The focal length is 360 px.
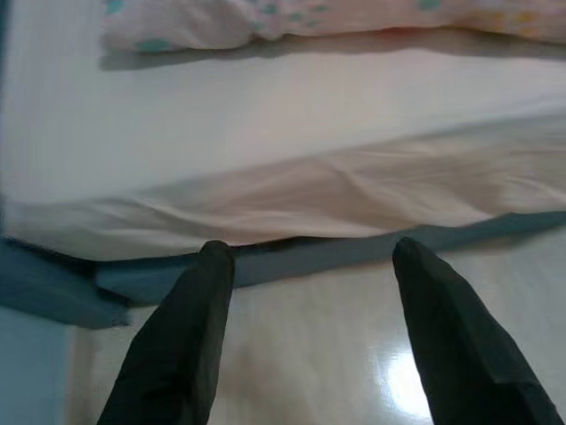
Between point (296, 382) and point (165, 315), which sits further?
point (296, 382)

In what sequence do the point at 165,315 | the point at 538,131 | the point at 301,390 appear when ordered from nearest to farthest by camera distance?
1. the point at 165,315
2. the point at 538,131
3. the point at 301,390

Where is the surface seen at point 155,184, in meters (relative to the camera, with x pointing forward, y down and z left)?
(0.379, -0.029, 0.133)

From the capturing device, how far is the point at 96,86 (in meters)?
0.433

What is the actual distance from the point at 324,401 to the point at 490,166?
47.1 centimetres

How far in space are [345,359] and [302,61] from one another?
49.8cm

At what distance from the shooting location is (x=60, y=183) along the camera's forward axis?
15.55 inches

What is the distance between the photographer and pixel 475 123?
34.7 centimetres

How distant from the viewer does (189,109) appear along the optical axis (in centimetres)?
40.2

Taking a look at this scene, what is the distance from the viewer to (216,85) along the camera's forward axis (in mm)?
406

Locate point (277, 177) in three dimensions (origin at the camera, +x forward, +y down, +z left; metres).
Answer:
(0.361, -0.034, 0.006)

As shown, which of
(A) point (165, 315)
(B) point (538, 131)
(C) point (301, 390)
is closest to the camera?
(A) point (165, 315)

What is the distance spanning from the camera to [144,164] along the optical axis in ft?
1.275

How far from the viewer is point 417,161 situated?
35.1cm

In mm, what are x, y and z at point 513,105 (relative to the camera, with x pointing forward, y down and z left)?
(349, -104, -223)

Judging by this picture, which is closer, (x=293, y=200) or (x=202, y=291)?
(x=202, y=291)

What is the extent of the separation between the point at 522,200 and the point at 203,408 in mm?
489

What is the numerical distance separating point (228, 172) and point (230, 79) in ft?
0.370

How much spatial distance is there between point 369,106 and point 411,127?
4.7cm

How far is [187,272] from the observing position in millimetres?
86

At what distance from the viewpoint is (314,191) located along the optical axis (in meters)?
0.362

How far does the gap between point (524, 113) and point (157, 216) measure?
0.375 m
